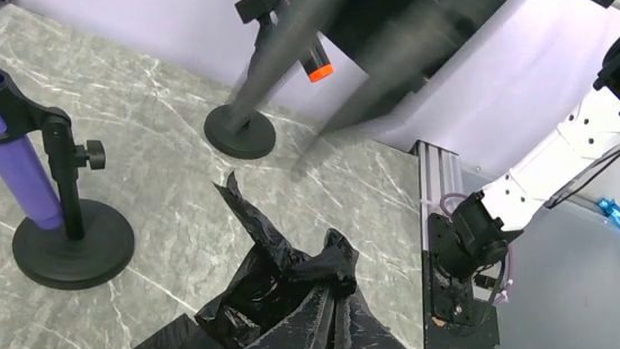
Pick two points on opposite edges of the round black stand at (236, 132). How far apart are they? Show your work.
Actual size ≈ 10.9 cm
Endpoints: (204, 125), (275, 141)
Size in pixels = √((275 − 204)² + (141 − 125)²) = 73 px
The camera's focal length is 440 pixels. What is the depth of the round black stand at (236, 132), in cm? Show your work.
Depth = focal length × actual size ÷ size in pixels = 440 × 10.9 ÷ 73 = 65.7 cm
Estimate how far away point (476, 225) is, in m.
0.588
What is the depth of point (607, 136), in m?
0.462
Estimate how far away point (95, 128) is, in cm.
59.5
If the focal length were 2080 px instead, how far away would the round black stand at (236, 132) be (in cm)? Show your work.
Depth = focal length × actual size ÷ size in pixels = 2080 × 10.9 ÷ 73 = 310.6 cm
